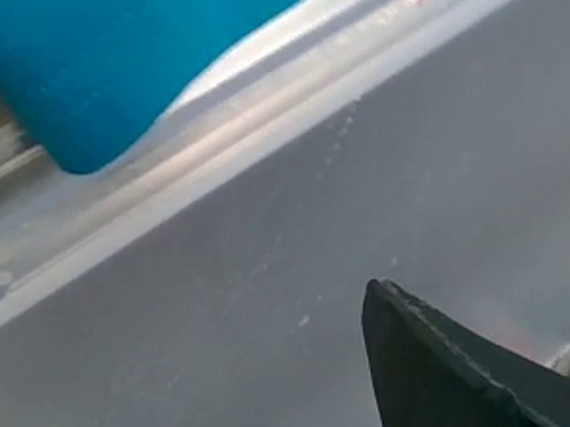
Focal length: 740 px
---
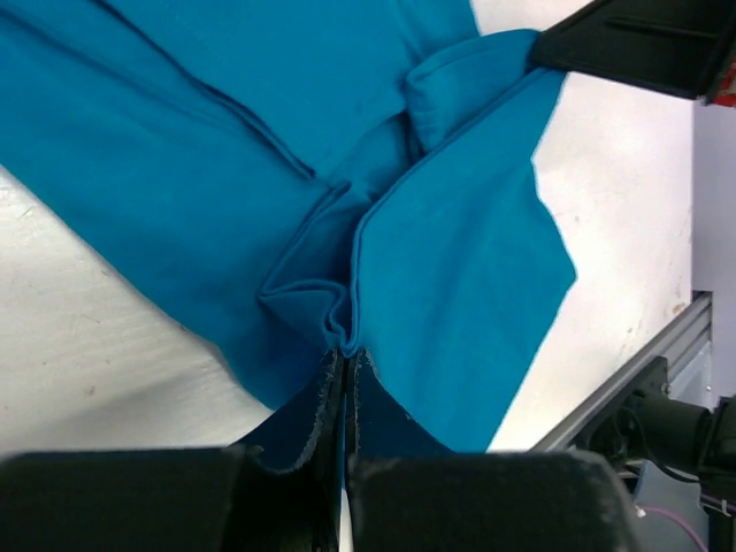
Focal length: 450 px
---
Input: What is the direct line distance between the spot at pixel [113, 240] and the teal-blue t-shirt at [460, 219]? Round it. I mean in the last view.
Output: 6 inches
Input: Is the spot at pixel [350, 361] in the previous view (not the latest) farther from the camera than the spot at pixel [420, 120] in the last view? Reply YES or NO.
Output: YES
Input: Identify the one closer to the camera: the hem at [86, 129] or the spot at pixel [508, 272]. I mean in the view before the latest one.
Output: the hem at [86, 129]
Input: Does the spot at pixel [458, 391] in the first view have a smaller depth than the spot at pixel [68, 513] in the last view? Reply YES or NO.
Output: NO
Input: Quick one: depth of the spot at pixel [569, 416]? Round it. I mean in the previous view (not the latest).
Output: 3 inches
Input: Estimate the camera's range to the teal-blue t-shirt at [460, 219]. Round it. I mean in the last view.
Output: 9 inches
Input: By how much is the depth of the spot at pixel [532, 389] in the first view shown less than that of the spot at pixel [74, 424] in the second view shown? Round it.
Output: 2 inches
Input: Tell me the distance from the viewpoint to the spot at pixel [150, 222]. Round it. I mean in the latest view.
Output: 6 inches
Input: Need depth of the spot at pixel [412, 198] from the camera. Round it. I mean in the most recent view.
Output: 8 inches
